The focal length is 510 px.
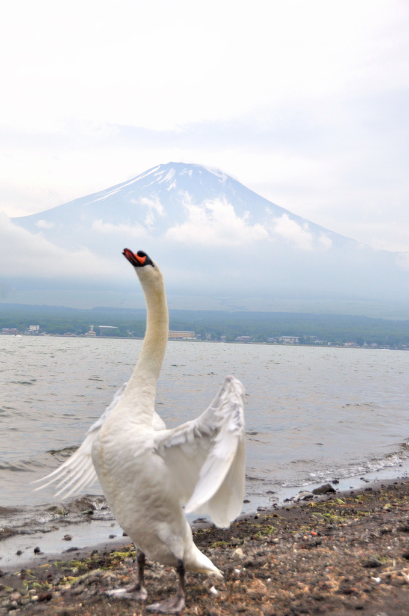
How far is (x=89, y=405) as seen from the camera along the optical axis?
65.6 feet

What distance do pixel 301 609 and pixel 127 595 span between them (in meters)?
1.68

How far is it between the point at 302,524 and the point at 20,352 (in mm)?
50600

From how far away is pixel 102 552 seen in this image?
648 cm

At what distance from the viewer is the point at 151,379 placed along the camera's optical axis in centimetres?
506

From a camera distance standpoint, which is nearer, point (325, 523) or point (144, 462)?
point (144, 462)

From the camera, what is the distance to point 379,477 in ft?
36.9

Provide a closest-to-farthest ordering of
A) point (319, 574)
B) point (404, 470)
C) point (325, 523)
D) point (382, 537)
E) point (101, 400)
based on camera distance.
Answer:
point (319, 574)
point (382, 537)
point (325, 523)
point (404, 470)
point (101, 400)

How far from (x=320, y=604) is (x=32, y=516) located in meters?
5.61

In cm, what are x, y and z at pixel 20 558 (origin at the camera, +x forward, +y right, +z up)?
(645, -232, -316)

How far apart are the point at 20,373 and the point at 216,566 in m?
27.8

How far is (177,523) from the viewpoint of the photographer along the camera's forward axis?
4.52 metres

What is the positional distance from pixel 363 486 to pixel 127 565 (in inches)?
241

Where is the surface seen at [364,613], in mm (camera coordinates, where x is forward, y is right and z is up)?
(3904, 1219, -2330)

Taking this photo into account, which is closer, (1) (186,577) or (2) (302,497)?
(1) (186,577)

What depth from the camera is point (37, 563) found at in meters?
6.21

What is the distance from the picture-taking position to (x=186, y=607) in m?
4.52

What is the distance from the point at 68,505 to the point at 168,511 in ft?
16.6

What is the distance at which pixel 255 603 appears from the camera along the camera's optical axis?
4.43m

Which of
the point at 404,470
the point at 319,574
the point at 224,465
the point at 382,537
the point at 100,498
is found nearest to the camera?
the point at 224,465

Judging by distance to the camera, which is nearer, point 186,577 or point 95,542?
point 186,577

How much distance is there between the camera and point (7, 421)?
1620cm

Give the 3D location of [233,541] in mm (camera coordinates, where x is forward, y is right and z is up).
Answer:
(6734, 384, -3077)
